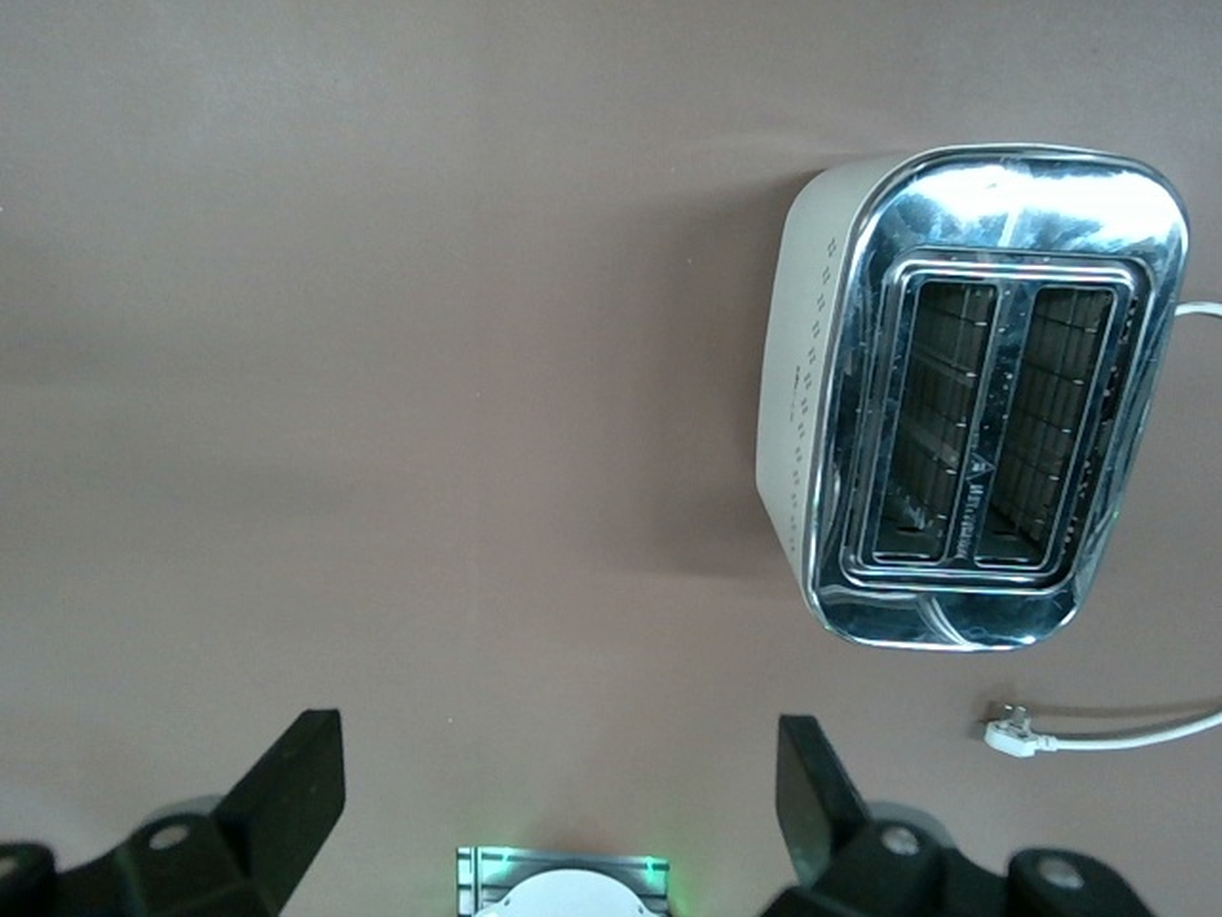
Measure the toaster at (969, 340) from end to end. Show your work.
Real span ≈ 24.1 cm
Edge pixels: (926, 646), (997, 146)
Span in pixels = sqrt((997 - 926)^2 + (646 - 146)^2) = 505 px
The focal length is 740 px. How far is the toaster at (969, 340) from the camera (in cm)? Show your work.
Distance from the camera = focal length * real span / span in pixels = 740 * 24.1 / 505 = 35.3 cm
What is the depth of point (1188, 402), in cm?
52.1
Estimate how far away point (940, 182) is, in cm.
30.9
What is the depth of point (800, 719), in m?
0.140
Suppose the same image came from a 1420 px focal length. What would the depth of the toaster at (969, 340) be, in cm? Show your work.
Distance from the camera = focal length * real span / span in pixels = 1420 * 24.1 / 505 = 67.8 cm
